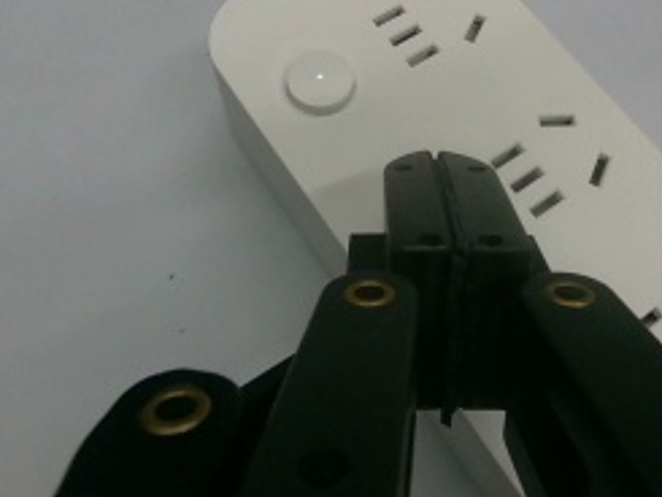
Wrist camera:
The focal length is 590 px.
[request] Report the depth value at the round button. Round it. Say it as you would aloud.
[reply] twelve centimetres
